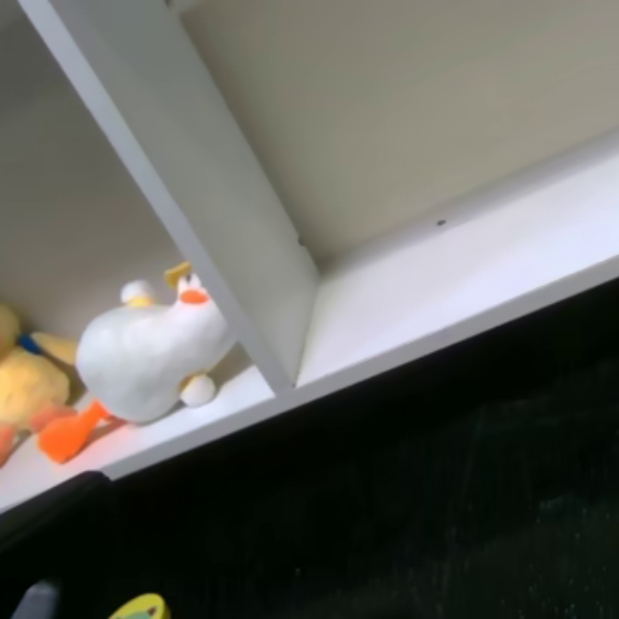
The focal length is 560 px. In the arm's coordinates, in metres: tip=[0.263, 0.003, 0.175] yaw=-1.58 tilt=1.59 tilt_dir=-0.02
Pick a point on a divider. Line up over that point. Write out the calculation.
Divider: at (119, 43)
Going straight down, the gripper lands: below the image
Offset right in the image ≈ -0.104 m
Offset up in the image ≈ 0.261 m
Image right, in the arm's axes = (cos(yaw), sin(yaw)) = (cos(-1.58), sin(-1.58)) = (-0.009, -1.000)
Image up, in the arm's axes = (-sin(yaw), cos(yaw)) = (1.000, -0.009)
Move = offset right · image right + offset up · image up = -0.104 · (-0.009, -1.000) + 0.261 · (1.000, -0.009) = (0.262, 0.102) m
New position = tip + move = (0.263, 0.003) + (0.262, 0.102) = (0.525, 0.105) m
Length of the move = √(0.262² + 0.102²) = 0.281 m
Already lined up (within 0.02 m)? 0.281 ≥ 0.02, so no
